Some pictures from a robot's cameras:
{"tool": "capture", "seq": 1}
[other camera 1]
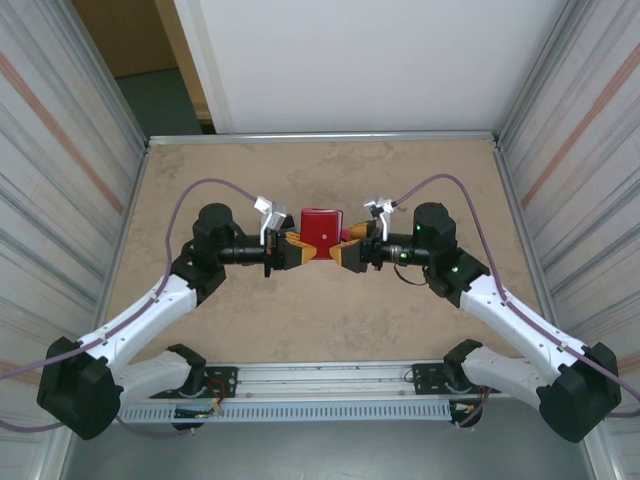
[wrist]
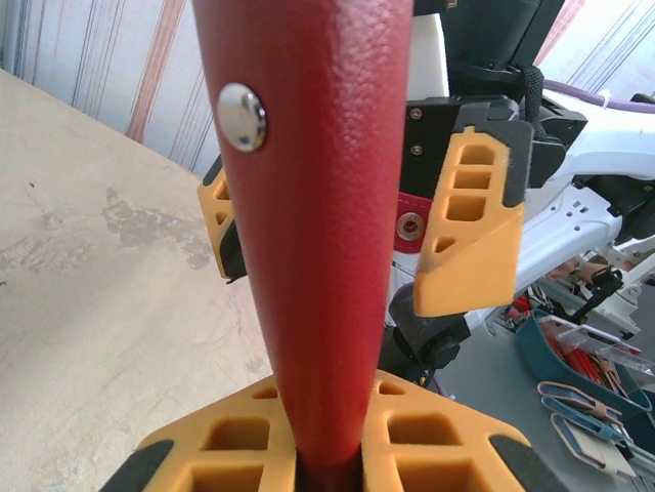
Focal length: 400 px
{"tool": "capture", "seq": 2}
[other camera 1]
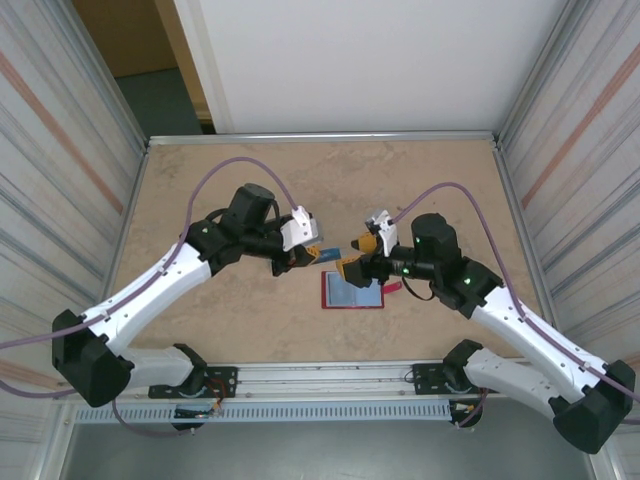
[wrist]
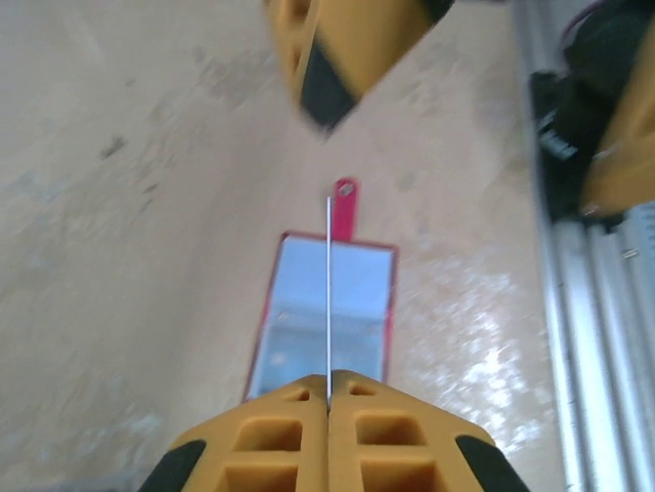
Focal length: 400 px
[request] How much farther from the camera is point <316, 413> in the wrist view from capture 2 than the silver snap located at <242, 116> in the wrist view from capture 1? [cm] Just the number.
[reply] 3.2
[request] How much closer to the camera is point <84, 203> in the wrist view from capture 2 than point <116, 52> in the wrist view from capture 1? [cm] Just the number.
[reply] 28.2
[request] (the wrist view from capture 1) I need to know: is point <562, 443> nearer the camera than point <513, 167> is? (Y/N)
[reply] N.
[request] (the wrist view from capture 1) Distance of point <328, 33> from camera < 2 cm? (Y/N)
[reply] N.
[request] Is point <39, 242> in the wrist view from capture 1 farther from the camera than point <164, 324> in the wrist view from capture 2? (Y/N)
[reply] Y.
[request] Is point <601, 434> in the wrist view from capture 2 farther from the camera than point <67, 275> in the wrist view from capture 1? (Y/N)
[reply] N.
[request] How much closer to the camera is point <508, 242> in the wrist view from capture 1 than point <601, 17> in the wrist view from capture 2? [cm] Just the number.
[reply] 19.7
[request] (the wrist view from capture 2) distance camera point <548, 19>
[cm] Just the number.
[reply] 51.9
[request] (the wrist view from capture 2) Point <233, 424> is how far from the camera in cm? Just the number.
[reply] 6.8
